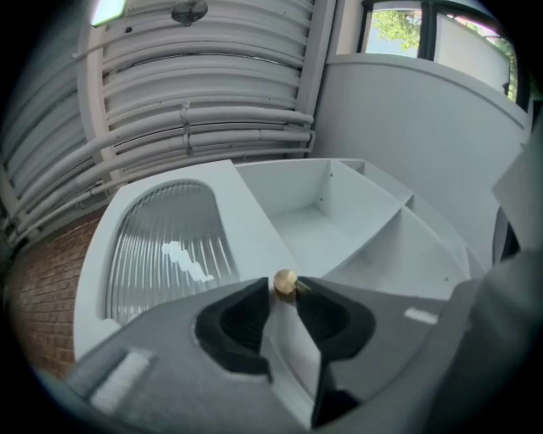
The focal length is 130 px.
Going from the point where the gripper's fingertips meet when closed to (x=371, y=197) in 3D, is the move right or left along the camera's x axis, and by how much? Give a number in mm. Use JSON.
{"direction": "right", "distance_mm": 318}

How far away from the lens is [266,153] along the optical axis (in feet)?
3.158

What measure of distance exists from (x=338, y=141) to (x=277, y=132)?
1.786 ft

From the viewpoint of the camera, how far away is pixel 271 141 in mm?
941

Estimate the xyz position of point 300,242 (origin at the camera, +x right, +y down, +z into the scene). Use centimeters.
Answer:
(9.0, 9.7, 45.2)

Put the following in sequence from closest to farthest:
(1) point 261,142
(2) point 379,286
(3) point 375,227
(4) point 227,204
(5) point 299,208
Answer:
(4) point 227,204 < (3) point 375,227 < (2) point 379,286 < (5) point 299,208 < (1) point 261,142

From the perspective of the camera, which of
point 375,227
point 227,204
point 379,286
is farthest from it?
point 379,286

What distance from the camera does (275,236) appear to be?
0.152 m

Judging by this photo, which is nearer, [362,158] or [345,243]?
[345,243]

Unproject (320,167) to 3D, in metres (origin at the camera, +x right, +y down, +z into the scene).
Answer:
(0.176, -0.190, 0.474)

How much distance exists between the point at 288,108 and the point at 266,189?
123.6 cm

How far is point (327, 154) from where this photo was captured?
1.102 metres

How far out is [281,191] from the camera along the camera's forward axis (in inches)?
17.97

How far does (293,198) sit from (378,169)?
19.08 inches

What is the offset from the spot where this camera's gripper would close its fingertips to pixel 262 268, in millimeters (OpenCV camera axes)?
(-21, 0, 12)

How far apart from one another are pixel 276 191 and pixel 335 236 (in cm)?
29.7

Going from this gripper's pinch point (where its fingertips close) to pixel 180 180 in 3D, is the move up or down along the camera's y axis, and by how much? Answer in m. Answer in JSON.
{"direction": "up", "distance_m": 0.128}

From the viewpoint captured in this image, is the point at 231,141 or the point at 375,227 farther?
the point at 231,141

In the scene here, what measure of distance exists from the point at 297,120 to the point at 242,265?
1.088 metres

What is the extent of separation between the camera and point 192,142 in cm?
63.6

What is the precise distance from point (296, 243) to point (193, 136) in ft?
2.769

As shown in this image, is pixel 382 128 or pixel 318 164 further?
pixel 382 128

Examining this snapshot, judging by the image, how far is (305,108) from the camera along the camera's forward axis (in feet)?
3.283

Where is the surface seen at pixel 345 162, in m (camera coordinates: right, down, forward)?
(0.310, -0.236, 0.503)

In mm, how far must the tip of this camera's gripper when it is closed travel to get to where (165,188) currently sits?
283

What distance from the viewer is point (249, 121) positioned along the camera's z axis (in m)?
1.021

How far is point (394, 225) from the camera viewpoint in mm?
313
